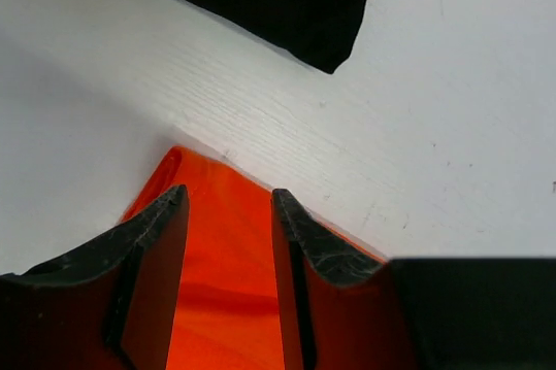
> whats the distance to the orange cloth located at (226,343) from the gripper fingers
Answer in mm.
157
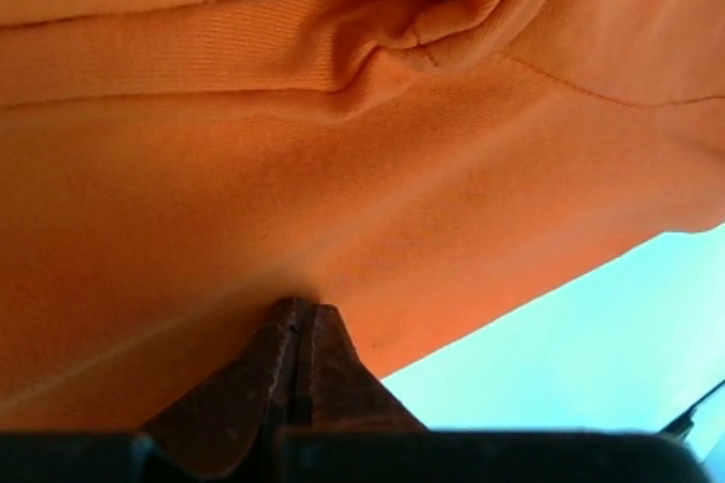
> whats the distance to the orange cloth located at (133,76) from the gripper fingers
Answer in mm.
74
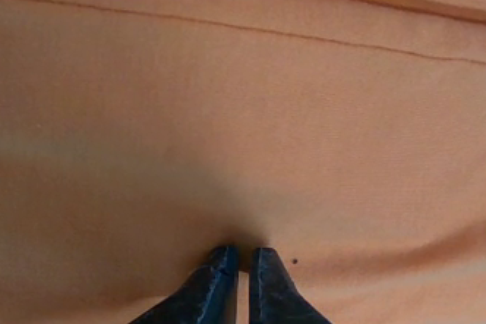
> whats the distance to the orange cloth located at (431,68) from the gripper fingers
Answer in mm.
66
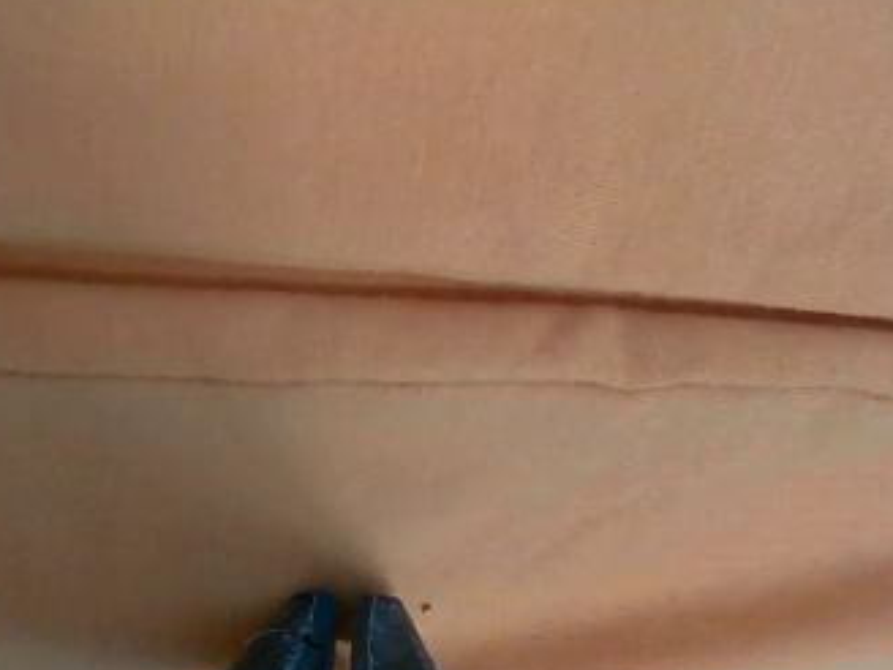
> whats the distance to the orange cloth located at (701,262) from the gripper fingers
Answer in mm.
66
